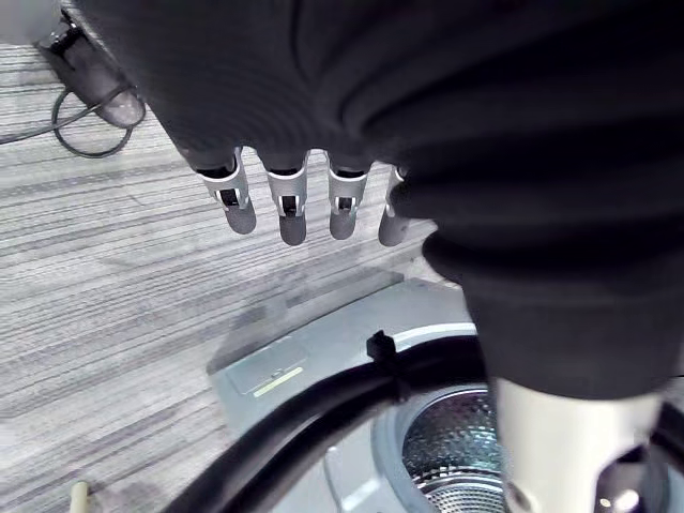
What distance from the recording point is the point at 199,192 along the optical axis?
1.803ft

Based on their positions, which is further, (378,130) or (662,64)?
(378,130)

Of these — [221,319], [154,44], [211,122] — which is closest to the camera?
[154,44]

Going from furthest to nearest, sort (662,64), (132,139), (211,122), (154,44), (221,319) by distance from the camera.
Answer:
(221,319) > (132,139) > (211,122) > (154,44) > (662,64)

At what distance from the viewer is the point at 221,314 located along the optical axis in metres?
0.618

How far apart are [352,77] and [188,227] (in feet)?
1.824

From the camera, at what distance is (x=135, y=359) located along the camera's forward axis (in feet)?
1.866

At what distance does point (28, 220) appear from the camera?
18.15 inches

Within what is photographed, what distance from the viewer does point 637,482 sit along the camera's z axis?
91 mm

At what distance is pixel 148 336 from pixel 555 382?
637mm

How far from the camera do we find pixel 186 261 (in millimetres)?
568

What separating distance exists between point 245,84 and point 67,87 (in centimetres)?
52.1

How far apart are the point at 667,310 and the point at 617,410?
38 millimetres

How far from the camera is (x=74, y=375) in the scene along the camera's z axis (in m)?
0.533

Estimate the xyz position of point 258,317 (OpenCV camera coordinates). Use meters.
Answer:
(-0.169, 0.124, 0.659)

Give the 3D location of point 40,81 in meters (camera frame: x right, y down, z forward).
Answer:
(-0.374, -0.216, 0.417)

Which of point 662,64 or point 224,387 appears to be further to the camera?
point 224,387

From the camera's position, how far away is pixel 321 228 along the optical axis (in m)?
0.685

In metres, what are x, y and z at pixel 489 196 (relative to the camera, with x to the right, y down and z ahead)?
(0.027, -0.011, 0.059)

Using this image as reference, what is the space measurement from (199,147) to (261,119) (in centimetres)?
2.8

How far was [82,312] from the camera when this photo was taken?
51.9 cm

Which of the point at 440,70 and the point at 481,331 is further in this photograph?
the point at 481,331

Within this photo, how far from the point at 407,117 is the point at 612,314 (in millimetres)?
52
